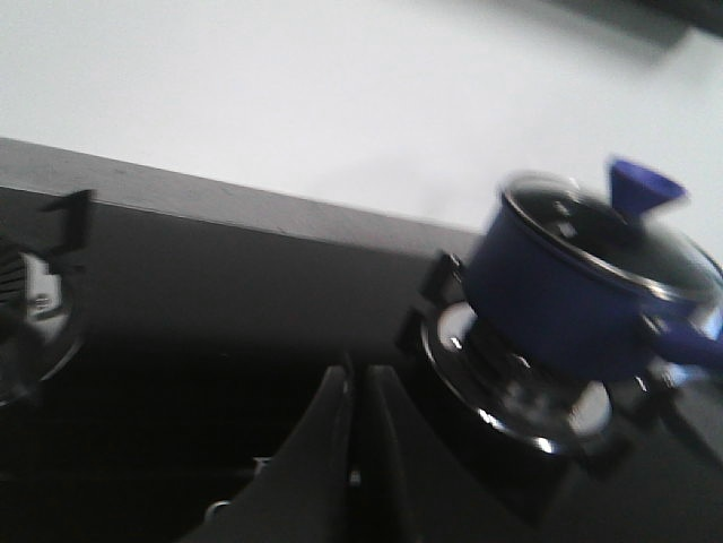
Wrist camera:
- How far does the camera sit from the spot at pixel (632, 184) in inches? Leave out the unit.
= 14.5
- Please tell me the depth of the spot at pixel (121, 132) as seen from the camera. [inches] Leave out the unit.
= 21.5
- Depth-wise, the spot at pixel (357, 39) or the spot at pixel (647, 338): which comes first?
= spot at pixel (647, 338)
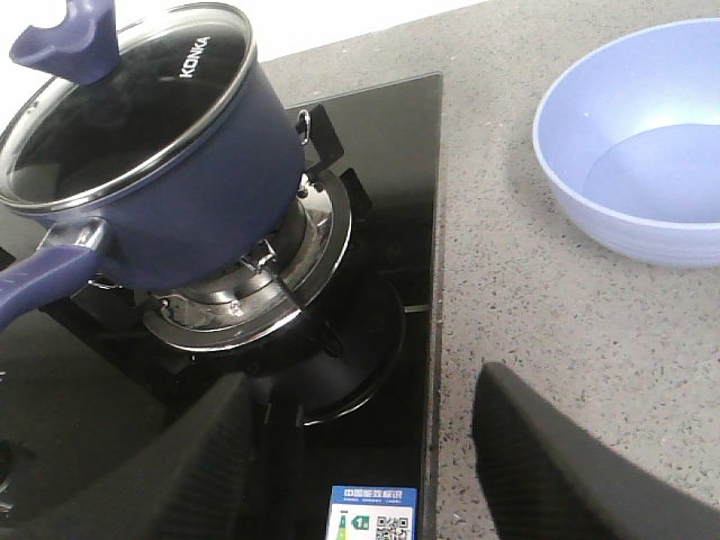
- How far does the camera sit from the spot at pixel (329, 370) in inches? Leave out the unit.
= 13.1
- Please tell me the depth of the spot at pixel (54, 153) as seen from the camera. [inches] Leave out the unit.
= 11.5
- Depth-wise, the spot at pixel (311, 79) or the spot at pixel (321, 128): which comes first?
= spot at pixel (321, 128)
